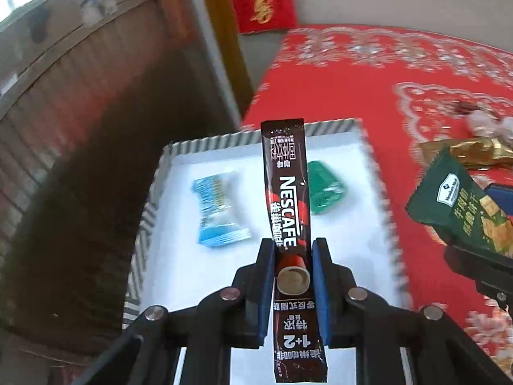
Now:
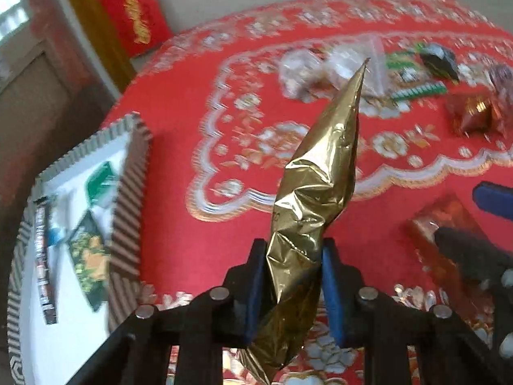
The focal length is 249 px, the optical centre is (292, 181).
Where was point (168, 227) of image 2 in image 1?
[414, 247]
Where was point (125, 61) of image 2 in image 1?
[233, 34]
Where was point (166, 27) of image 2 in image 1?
[293, 15]
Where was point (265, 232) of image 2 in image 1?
hidden
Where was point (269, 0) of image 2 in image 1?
[398, 22]
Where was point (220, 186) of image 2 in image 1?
hidden
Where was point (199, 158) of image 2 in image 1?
hidden
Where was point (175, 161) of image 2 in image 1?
[399, 182]
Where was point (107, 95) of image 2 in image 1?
[208, 65]
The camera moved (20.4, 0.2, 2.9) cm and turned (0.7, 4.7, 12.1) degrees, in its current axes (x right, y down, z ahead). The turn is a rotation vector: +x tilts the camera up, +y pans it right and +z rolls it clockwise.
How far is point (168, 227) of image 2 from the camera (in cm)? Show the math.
In image 1: (414, 247)
Lens distortion: too large to triangulate
Depth by eye ≈ 18.0 cm
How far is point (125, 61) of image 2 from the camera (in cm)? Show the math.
In image 1: (233, 34)
Lens distortion: too large to triangulate
Depth by eye ≈ 55.6 cm
